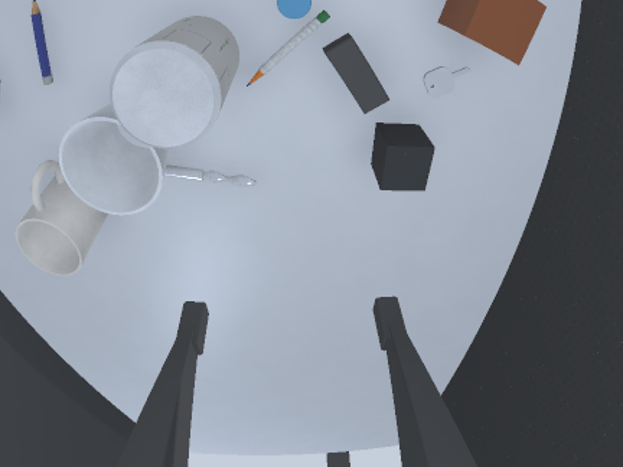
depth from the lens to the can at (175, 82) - 7.6 in.
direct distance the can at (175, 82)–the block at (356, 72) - 6.0 in.
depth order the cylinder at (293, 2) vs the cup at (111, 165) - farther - The cup.
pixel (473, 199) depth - 15.9 in.
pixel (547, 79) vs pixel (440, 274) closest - Pixel (547, 79).
